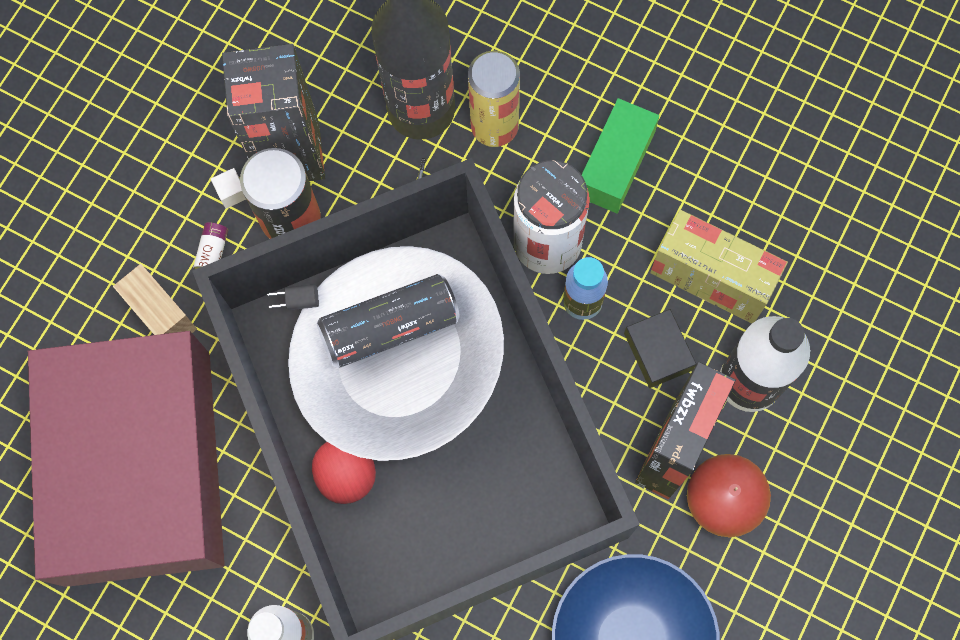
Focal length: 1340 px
the block at pixel [152, 303] z distance from camera (m): 1.4
the can at pixel [278, 191] distance to camera (m): 1.3
estimated depth of pixel [438, 621] (m): 1.3
true distance the bottle at pixel [585, 289] to pixel [306, 260] (m): 0.3
